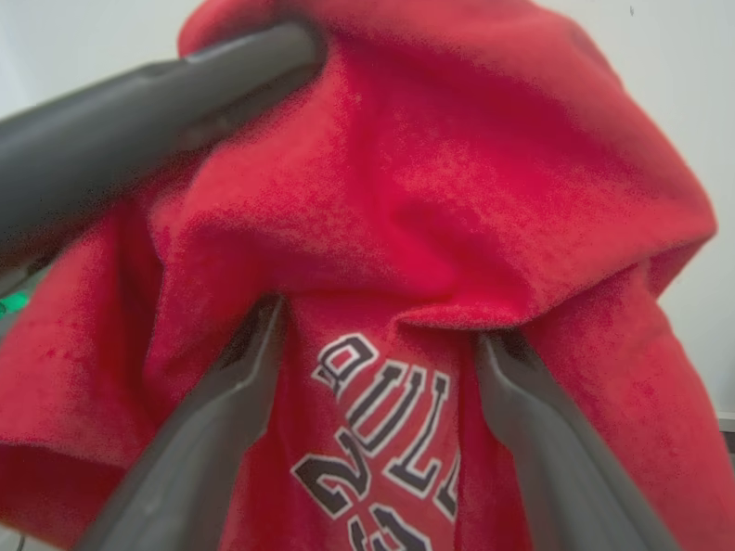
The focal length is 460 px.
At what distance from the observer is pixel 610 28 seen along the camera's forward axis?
0.450m

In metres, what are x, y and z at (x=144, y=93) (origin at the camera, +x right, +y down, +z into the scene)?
(-0.044, -0.036, 0.093)

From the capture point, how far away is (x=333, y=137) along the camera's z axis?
0.092 meters

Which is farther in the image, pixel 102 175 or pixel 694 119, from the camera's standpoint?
pixel 694 119

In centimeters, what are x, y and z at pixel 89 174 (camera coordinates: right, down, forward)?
(-5.4, -1.9, 9.0)

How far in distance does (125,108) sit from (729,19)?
1.787 feet

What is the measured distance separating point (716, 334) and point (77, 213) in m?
0.660

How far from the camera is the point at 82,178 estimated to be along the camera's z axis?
0.090m

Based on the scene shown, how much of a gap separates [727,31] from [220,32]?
1.704 feet

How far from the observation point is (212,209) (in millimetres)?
84

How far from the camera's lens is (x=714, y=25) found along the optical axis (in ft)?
1.359

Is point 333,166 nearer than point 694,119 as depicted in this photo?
Yes

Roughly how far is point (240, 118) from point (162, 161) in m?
0.019

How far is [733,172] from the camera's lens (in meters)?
0.454

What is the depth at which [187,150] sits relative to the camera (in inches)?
3.89

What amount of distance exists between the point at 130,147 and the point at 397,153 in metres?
0.053

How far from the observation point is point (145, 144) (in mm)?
94

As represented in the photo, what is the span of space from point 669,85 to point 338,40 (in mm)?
493

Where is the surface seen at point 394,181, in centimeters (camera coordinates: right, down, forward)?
(0.6, -2.0, 9.6)

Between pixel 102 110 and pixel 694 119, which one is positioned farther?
pixel 694 119

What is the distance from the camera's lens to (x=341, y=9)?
0.313 feet
